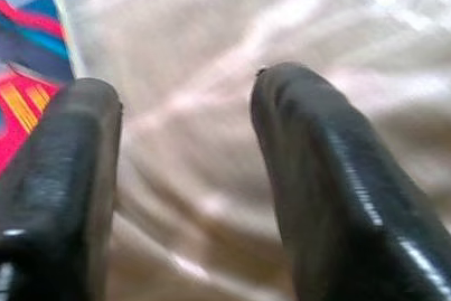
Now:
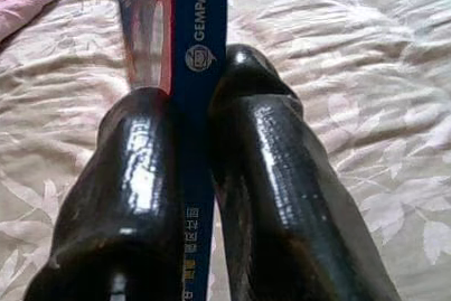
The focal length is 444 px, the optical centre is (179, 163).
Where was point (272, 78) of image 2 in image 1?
on the gripper
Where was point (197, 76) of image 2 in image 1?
moved
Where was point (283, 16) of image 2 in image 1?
out of view
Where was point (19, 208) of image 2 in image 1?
out of view
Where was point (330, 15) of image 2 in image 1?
out of view
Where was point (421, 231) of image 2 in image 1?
out of view
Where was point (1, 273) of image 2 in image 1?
out of view
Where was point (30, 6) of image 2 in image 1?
out of view
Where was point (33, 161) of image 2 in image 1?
out of view
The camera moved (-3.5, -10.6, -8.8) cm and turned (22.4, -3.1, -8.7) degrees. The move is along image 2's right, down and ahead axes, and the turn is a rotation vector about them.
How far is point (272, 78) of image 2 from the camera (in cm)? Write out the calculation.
Same point in image 1: it moves with the camera, so can't triangulate
Estimated depth ≈ 7.9 cm
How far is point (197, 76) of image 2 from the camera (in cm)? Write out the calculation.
Same point in image 1: it moved, so can't triangulate
Estimated depth ≈ 7.8 cm
